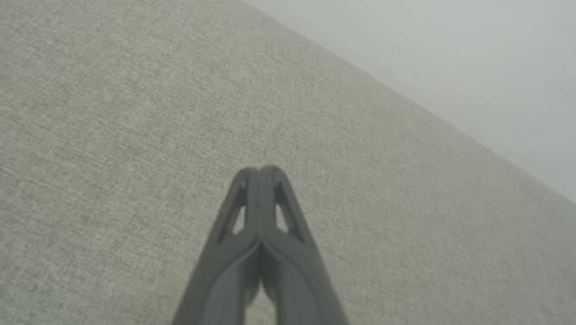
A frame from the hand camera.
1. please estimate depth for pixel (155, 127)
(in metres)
About 0.232 m
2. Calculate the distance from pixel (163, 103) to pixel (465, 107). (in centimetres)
About 59.8 cm
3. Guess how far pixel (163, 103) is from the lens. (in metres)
About 0.246 m
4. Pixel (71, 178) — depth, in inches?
About 7.3 in
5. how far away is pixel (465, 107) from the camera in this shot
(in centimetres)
About 70.8 cm
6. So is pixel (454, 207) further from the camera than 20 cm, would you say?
Yes
